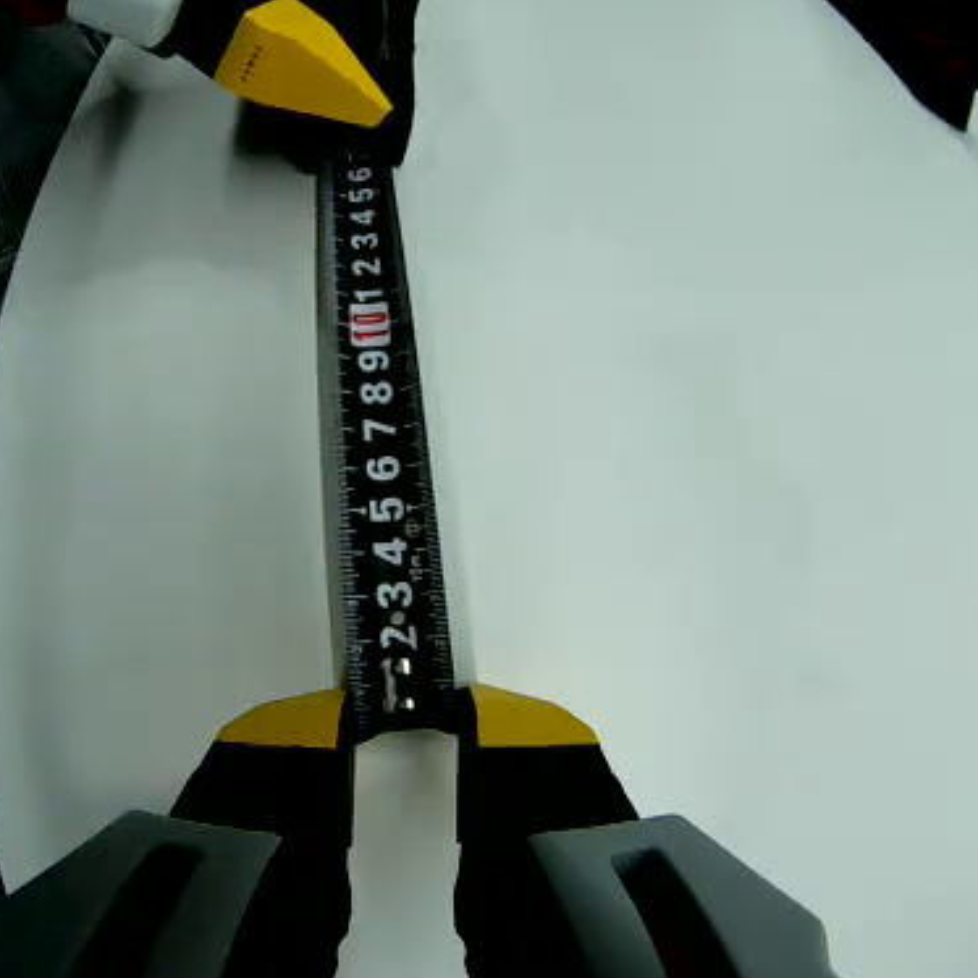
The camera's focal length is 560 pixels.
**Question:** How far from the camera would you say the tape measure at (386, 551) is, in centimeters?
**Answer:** approximately 12 cm

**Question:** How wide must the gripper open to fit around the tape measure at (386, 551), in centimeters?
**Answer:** approximately 2 cm

